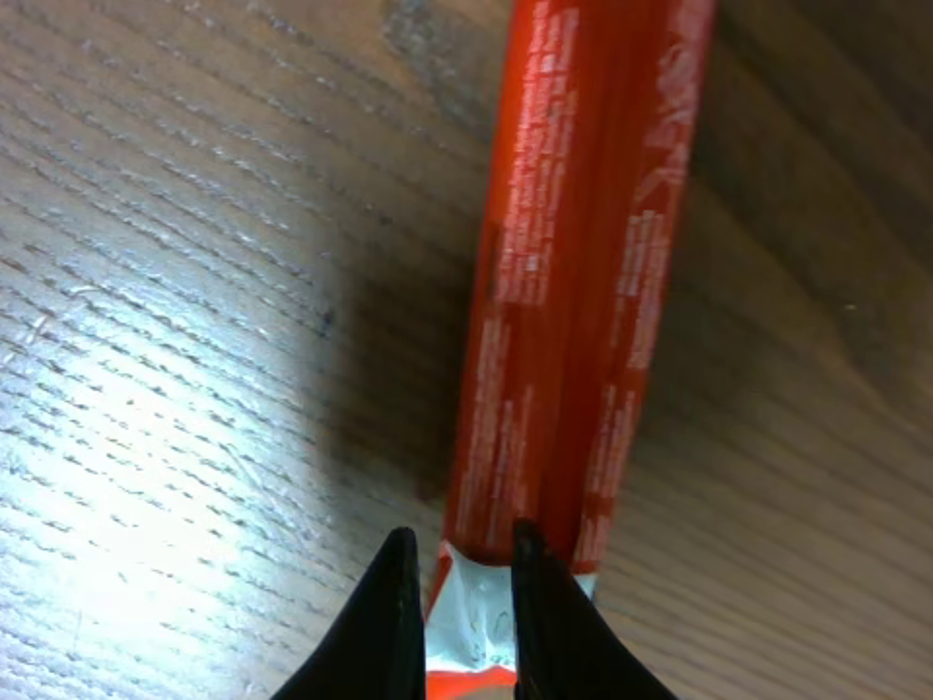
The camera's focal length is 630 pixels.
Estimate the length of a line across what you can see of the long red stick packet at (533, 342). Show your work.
Actual size: about 2.7 cm
Opposite edges: (471, 332), (647, 361)
Apparent size = sqrt((647 - 471)^2 + (361 - 332)^2) = 178 px
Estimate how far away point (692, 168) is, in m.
0.10
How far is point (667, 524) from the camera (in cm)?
11.6
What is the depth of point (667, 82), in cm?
8.6
